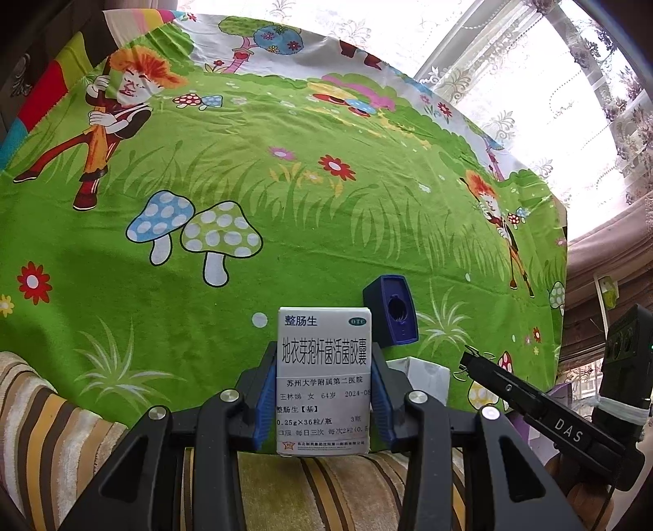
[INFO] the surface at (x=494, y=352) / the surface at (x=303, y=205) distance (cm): 25.6
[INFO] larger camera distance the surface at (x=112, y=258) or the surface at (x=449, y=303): surface at (x=449, y=303)
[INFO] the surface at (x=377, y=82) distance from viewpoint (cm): 37.6
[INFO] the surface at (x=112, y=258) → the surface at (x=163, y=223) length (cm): 4.5
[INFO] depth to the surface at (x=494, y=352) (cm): 22.9
